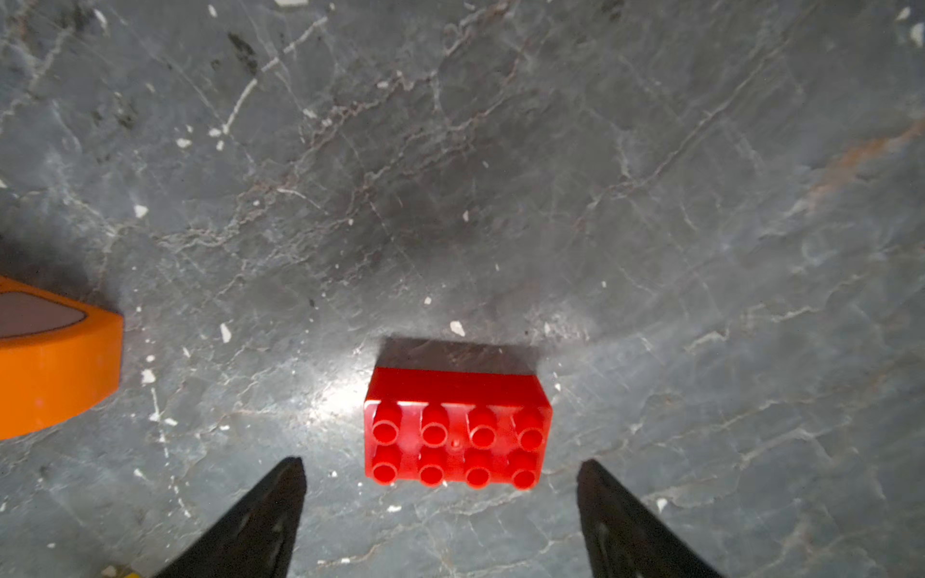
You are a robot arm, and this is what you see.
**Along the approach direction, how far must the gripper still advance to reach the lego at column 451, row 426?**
Estimated 1.7 cm.

